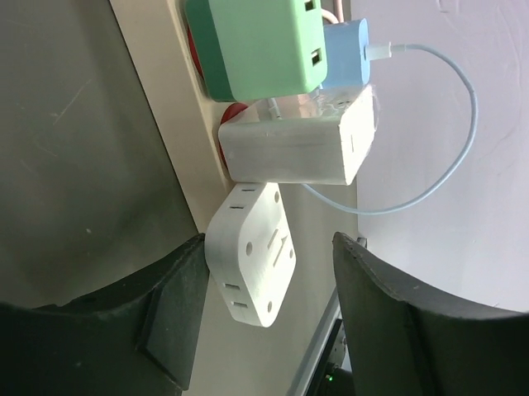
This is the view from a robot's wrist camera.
how much left or right till im lined up with the white adapter near (250, 255)
Left: 0.008 m
Side offset from my fingertips to the green twin-USB charger?
Left: 0.004 m
What depth does the camera see the white adapter near (250, 255) at?
0.136 m
By how much should the gripper move forward to bring its tips level with the green twin-USB charger?
0.030 m
